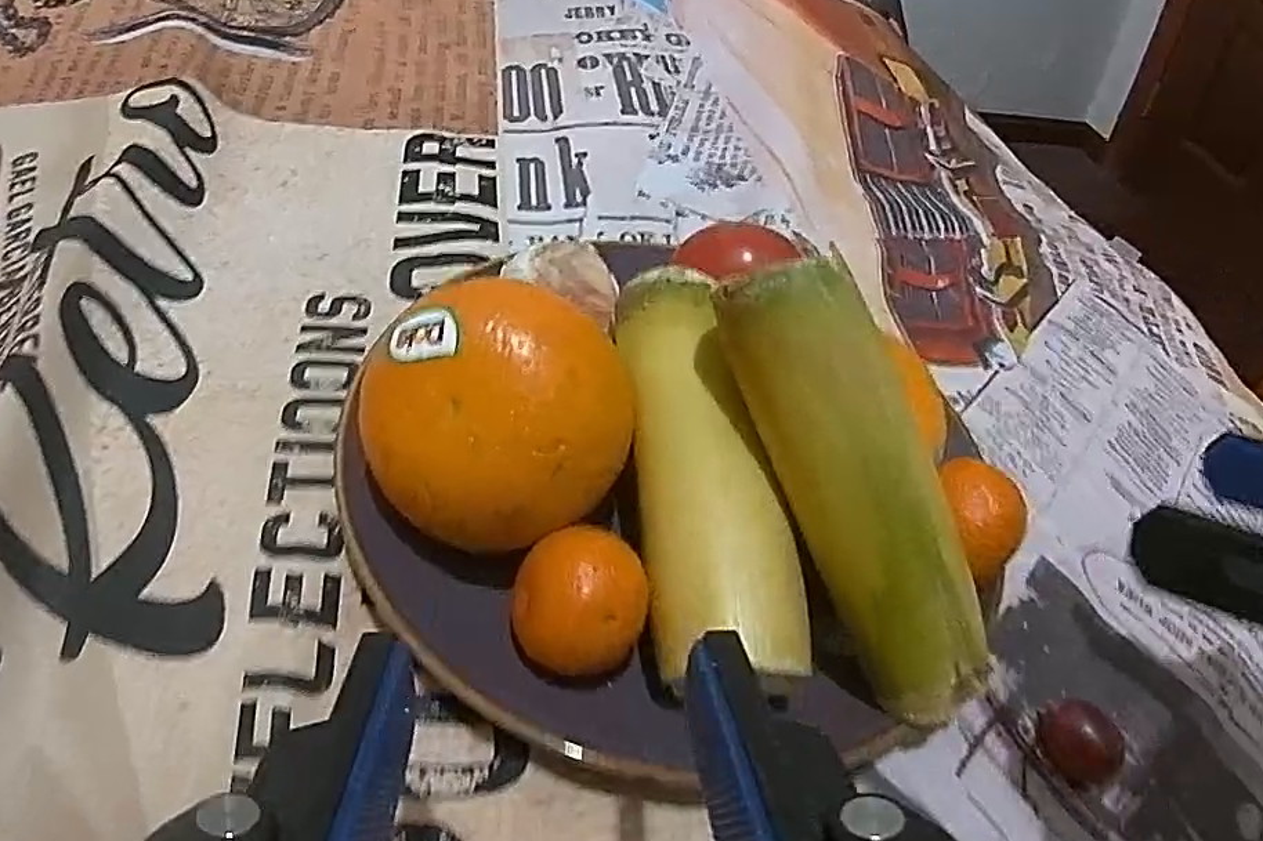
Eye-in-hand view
Query: Someone meant to say 'the right one' of the red fruit at column 726, row 250 and the large stickered orange at column 495, row 394, as the camera sees them, but said 'the left one' by mistake. Which did they intend, the large stickered orange at column 495, row 394 or the red fruit at column 726, row 250?
Result: the red fruit
Query: If the large stickered orange at column 495, row 394 were nudged slightly to the left in the image, would the gap between it and the red fruit at column 726, row 250 in the photo shrink?
Result: no
